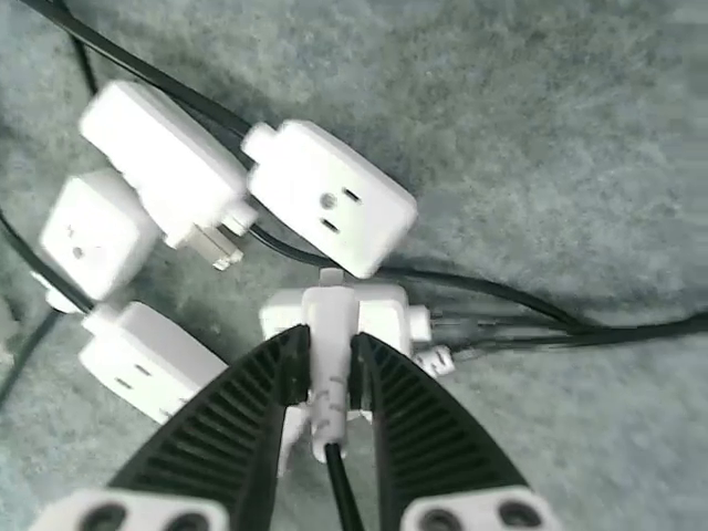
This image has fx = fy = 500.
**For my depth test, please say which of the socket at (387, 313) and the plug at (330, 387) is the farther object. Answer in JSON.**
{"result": "socket"}

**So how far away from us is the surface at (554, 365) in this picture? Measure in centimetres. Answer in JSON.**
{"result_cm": 18.2}

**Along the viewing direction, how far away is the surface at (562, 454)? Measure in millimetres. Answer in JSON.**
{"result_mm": 192}

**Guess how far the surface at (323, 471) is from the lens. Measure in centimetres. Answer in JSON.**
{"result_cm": 21.4}

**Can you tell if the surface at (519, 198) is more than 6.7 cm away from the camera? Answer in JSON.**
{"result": true}

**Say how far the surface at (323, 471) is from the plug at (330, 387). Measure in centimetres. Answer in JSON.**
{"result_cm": 10.5}

